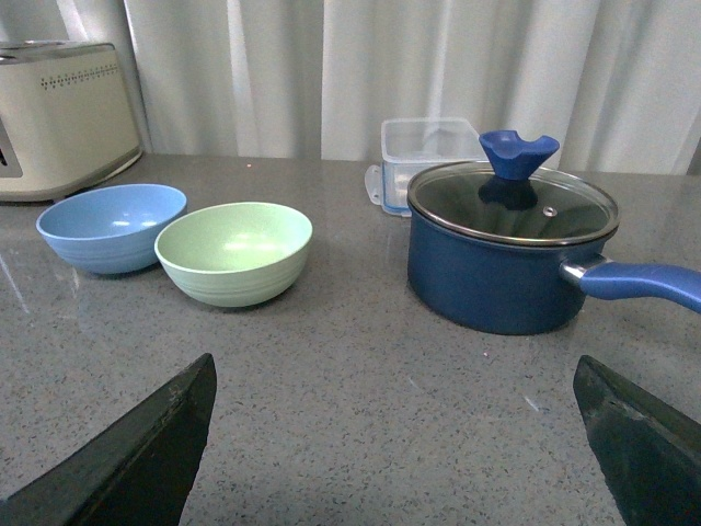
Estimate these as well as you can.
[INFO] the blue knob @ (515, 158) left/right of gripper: Right
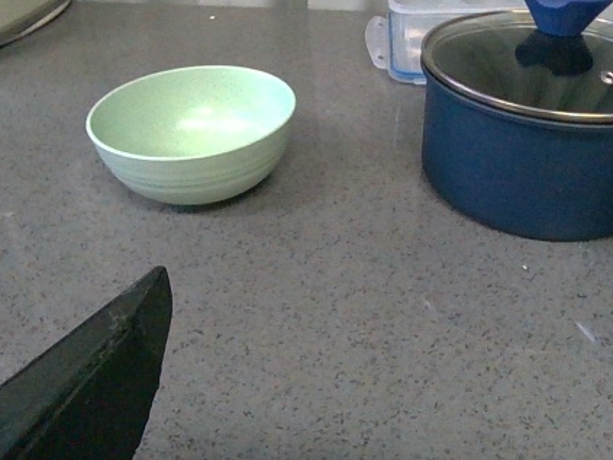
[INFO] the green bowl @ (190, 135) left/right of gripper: Left
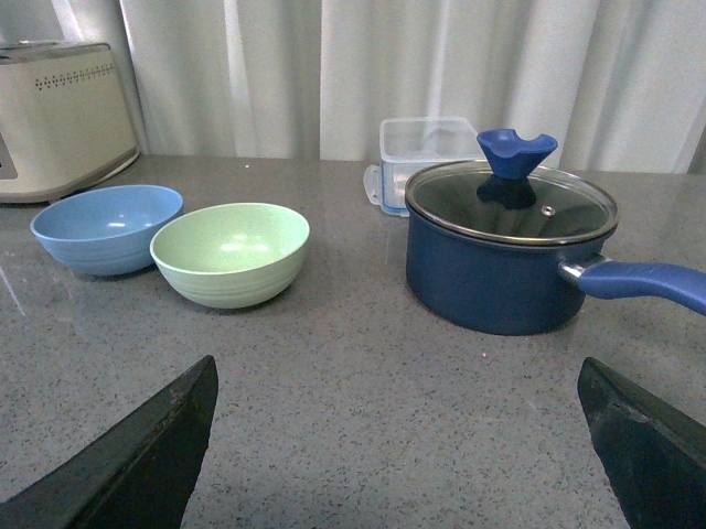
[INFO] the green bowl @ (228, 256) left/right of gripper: Left
